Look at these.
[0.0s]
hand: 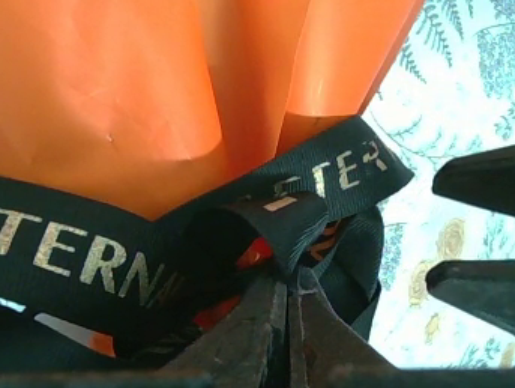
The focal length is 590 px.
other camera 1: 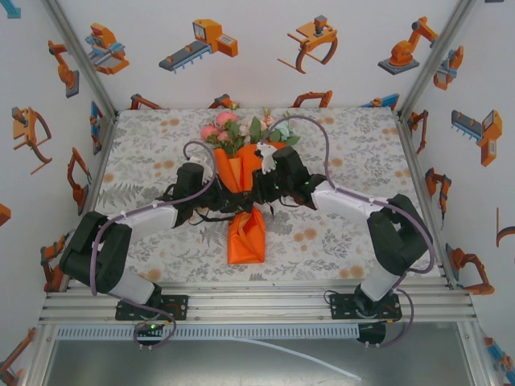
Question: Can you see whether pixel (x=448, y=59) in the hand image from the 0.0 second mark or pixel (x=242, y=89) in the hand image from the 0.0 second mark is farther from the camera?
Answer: pixel (x=448, y=59) in the hand image from the 0.0 second mark

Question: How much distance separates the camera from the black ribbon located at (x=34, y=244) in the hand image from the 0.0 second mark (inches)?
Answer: about 4.3 inches

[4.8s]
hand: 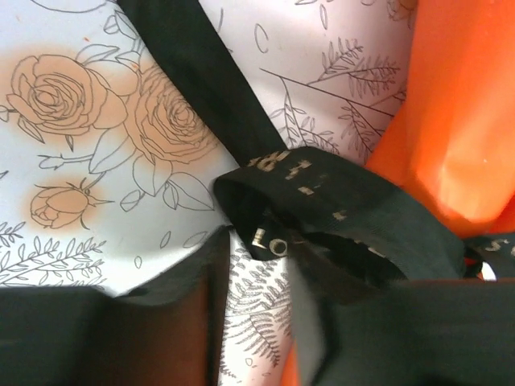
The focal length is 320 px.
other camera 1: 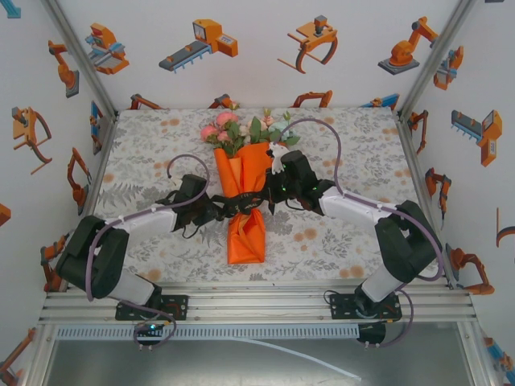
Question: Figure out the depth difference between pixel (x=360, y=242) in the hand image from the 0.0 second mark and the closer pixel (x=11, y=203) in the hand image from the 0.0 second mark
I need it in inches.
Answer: about 2.2 inches

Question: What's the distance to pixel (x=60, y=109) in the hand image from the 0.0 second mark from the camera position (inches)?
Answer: about 4.3 inches

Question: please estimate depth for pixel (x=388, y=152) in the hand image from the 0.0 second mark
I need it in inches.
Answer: about 6.5 inches

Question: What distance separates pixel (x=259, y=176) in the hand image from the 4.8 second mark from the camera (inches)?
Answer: about 5.2 inches

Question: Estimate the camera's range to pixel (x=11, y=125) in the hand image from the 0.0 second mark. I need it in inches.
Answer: about 4.4 inches

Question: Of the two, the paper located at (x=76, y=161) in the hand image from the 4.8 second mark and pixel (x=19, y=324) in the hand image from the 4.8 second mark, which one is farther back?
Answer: the paper located at (x=76, y=161) in the hand image from the 4.8 second mark

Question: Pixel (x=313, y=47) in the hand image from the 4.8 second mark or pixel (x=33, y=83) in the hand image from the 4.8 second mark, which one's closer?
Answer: pixel (x=33, y=83) in the hand image from the 4.8 second mark

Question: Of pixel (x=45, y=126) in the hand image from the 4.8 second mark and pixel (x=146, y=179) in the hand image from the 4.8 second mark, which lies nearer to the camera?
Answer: pixel (x=45, y=126) in the hand image from the 4.8 second mark

